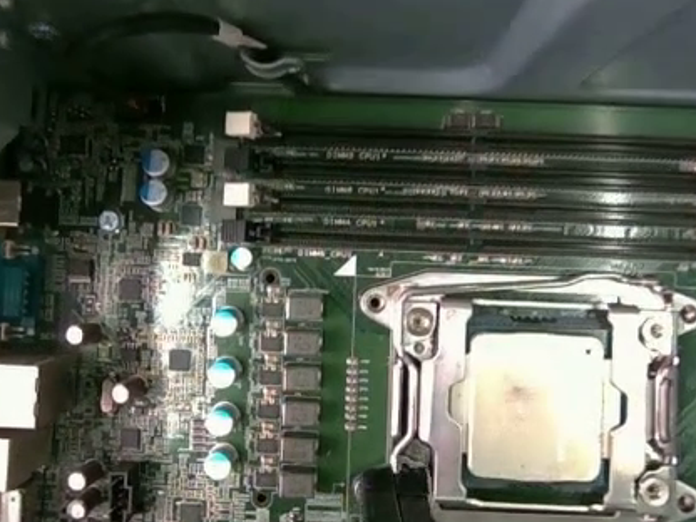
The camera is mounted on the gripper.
Estimate depth: the cpu cover at (422, 375).
A) 28.0 inches B) 14.7 inches C) 7.7 inches
Answer: C) 7.7 inches
Does the green motherboard at (124, 291) lie beyond 12 inches of the camera?
A) No B) Yes
Answer: A) No
What distance separates the spot at (17, 265) from the camera?
A) 7.7 inches B) 12.1 inches
Answer: A) 7.7 inches
is the spot at (422, 310) closer than 13 inches to the camera
A) No B) Yes
Answer: B) Yes
What is the true 3D distance from the cpu cover at (422, 375) to the green motherboard at (124, 291)?
A) 1.9 inches B) 1.0 inches C) 3.7 inches D) 6.9 inches
Answer: C) 3.7 inches
Measure how far the spot at (383, 452) and the spot at (139, 236) are from each other.
A) 3.9 inches B) 1.8 inches
Answer: A) 3.9 inches
